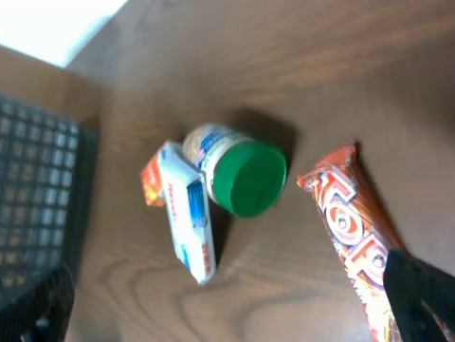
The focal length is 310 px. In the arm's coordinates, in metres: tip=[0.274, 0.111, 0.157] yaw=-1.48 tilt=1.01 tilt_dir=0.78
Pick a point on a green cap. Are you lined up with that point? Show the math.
Green cap: pixel (249, 176)
Where the gripper would land if it went straight down: (393, 271)
Gap right in the picture ≈ -0.084 m
Gap up in the picture ≈ 0.072 m
Picture right, in the arm's axes = (cos(yaw), sin(yaw)) = (cos(-1.48), sin(-1.48)) = (0.091, -0.996)
Picture up, in the arm's axes = (-sin(yaw), cos(yaw)) = (0.996, 0.091)
Move = gap right · picture right + gap up · picture up = -0.084 · (0.091, -0.996) + 0.072 · (0.996, 0.091) = (0.064, 0.090) m
New position = tip + move = (0.274, 0.111) + (0.064, 0.090) = (0.338, 0.201) m
Distance to move = √(0.064² + 0.090²) = 0.110 m
Lined up (within 0.02 m)? 0.110 ≥ 0.02, so no
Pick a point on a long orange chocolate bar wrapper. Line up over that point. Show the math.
Long orange chocolate bar wrapper: pixel (359, 228)
Where the gripper would land if it went straight down: (393, 271)
Gap right in the picture ≈ -0.011 m
Gap up in the picture ≈ 0.027 m
Picture right, in the arm's axes = (cos(yaw), sin(yaw)) = (cos(-1.48), sin(-1.48)) = (0.091, -0.996)
Picture up, in the arm's axes = (-sin(yaw), cos(yaw)) = (0.996, 0.091)
Move = gap right · picture right + gap up · picture up = -0.011 · (0.091, -0.996) + 0.027 · (0.996, 0.091) = (0.026, 0.013) m
New position = tip + move = (0.274, 0.111) + (0.026, 0.013) = (0.300, 0.124) m
Distance to move = √(0.026² + 0.013²) = 0.029 m
Already lined up (within 0.02 m)? 0.029 ≥ 0.02, so no
